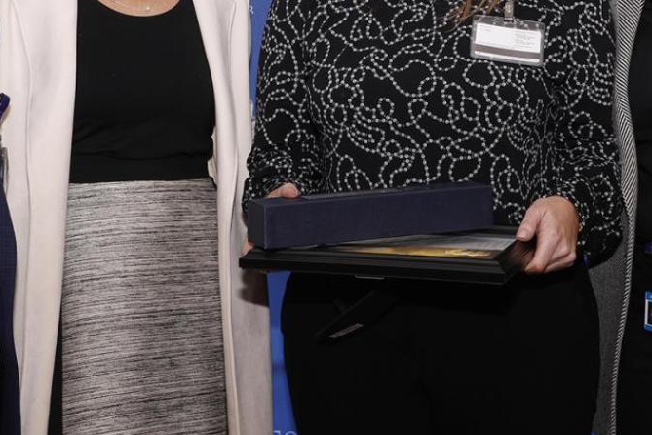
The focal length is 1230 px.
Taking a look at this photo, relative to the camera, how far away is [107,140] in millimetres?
2280

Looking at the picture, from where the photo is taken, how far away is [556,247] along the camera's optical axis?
6.96 ft

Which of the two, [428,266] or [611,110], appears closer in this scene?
[428,266]

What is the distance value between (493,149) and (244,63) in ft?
1.78

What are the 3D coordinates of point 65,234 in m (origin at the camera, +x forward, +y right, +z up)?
(2.26, -0.48, -0.03)

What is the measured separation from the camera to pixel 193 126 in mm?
2332

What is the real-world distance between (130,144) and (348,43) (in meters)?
0.45

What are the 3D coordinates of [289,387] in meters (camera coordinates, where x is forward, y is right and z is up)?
(2.32, -0.07, -0.31)

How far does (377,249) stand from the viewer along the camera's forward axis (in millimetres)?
1973

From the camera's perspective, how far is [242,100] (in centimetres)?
245

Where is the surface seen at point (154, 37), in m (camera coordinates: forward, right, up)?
(2.31, -0.32, 0.34)

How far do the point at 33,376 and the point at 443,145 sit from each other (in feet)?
2.79

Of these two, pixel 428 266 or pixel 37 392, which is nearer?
pixel 428 266

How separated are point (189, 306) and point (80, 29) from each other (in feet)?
1.85

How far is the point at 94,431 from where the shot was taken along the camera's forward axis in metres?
2.31

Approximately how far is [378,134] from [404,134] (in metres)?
0.05

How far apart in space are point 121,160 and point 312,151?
14.4 inches

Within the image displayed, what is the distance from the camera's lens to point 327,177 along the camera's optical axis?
7.58 ft

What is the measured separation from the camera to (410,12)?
229 centimetres

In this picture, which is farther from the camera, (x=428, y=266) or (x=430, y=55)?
(x=430, y=55)

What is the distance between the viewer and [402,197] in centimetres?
200
